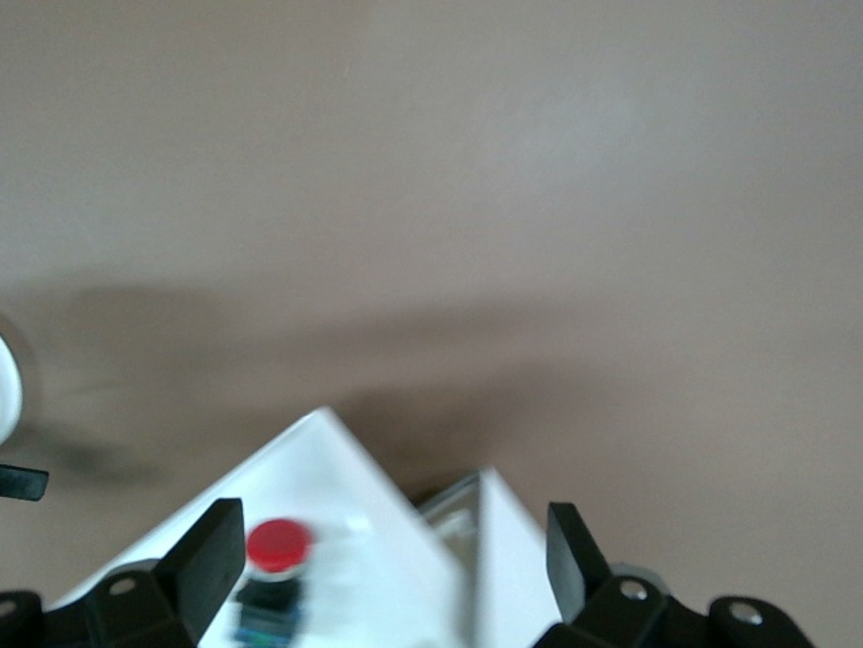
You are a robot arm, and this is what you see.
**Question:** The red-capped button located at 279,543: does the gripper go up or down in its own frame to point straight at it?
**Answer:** Down.

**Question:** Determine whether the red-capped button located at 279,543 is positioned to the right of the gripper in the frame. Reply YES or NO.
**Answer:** NO

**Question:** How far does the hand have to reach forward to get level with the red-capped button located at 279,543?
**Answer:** Approx. 0.128 m.

